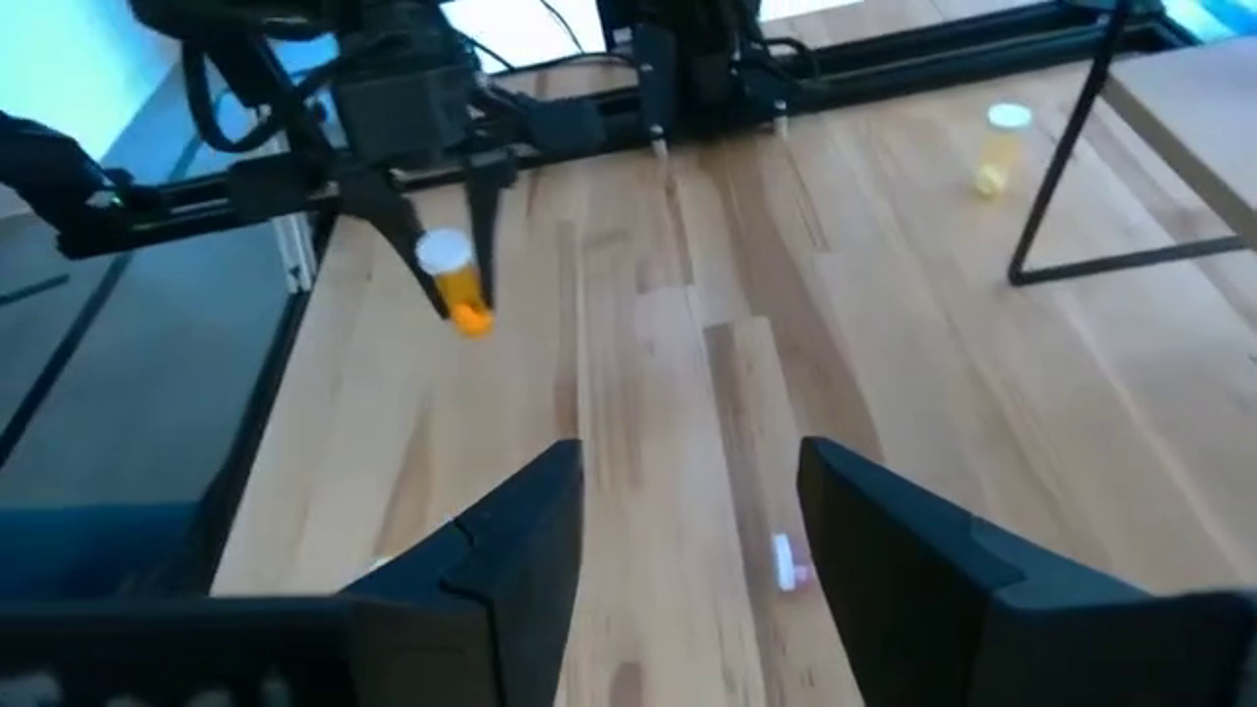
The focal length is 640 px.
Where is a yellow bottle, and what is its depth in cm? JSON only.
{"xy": [442, 252], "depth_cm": 32.3}
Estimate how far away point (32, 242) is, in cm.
214.2
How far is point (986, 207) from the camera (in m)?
0.452
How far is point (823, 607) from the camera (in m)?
0.311
